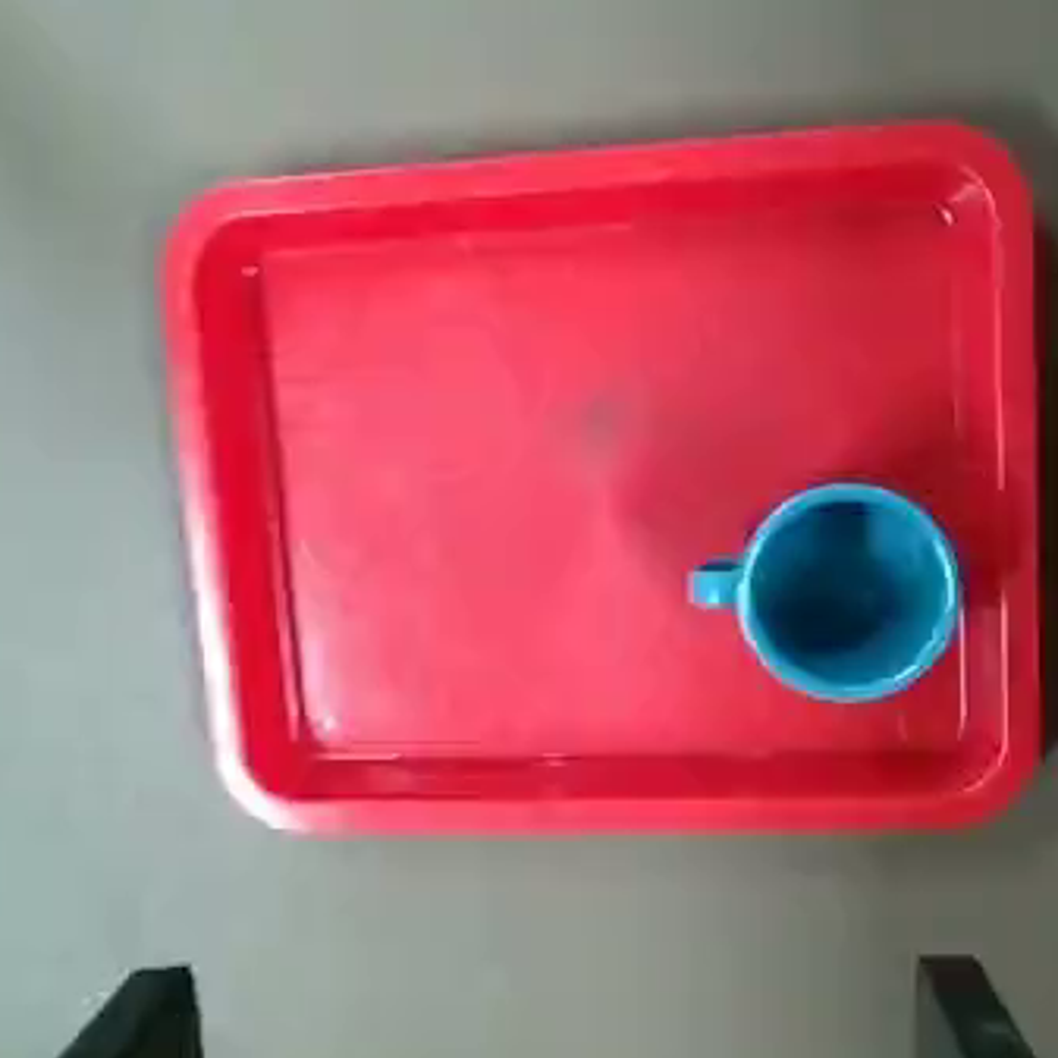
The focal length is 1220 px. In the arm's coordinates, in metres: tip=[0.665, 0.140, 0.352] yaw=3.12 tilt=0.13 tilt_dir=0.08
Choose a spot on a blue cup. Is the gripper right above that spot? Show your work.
Blue cup: at (852, 594)
Spot straight below the gripper: (722, 589)
Error right in the image ≈ 0.048 m
Error up in the image ≈ -0.010 m
Image right, in the arm's axes = (cos(yaw), sin(yaw)) = (cos(3.12), sin(3.12)) = (-1.000, 0.022)
Image up, in the arm's axes = (-sin(yaw), cos(yaw)) = (-0.022, -1.000)
Move = error right × image right + error up × image up = 0.048 × (-1.000, 0.022) + (-0.010) × (-0.022, -1.000) = (-0.048, 0.011) m
New position = tip + move = (0.665, 0.140) + (-0.048, 0.011) = (0.617, 0.151) m
Distance to move = √((-0.048)² + 0.011²) = 0.049 m
Lined up (within 0.02 m)? 0.049 ≥ 0.02, so no
